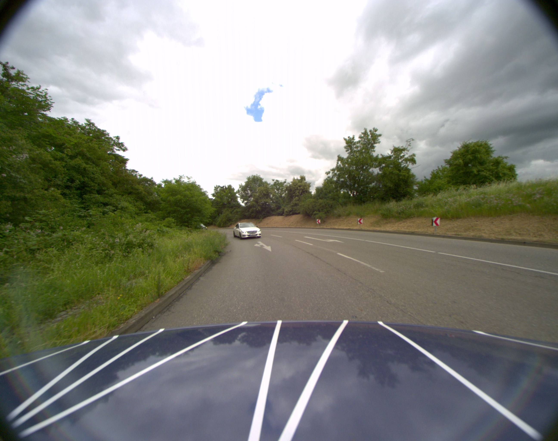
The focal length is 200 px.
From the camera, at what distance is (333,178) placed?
27.7 m

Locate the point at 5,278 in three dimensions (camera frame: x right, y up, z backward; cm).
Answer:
(-538, -110, -385)

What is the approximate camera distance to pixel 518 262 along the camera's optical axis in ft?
18.9

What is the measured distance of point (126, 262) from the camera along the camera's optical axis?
20.6 ft

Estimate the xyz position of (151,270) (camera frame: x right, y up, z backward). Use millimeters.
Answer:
(-3526, -1312, -5361)

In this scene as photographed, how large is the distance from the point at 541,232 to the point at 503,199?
11.6 feet

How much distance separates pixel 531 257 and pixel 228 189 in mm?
47196

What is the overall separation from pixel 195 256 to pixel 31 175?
220 inches

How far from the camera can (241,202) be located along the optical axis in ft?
161

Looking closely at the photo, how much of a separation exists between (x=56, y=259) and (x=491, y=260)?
481 inches

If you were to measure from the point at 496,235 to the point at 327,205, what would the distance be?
1695cm

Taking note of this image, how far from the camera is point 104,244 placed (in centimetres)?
622

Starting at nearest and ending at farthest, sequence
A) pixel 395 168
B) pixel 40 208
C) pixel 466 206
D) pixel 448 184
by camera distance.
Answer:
pixel 40 208 → pixel 466 206 → pixel 395 168 → pixel 448 184

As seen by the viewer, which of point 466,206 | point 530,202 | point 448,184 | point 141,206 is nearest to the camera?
point 530,202

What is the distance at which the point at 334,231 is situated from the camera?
19.7m

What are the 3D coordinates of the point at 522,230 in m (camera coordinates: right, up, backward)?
(11.50, -0.36, -9.29)

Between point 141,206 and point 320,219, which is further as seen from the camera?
point 320,219

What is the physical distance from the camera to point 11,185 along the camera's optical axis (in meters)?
5.35

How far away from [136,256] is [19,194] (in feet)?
12.3

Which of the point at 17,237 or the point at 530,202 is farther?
the point at 530,202

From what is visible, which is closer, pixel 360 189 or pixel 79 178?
pixel 79 178

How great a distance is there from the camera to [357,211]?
74.8ft

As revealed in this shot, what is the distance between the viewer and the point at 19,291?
358 centimetres
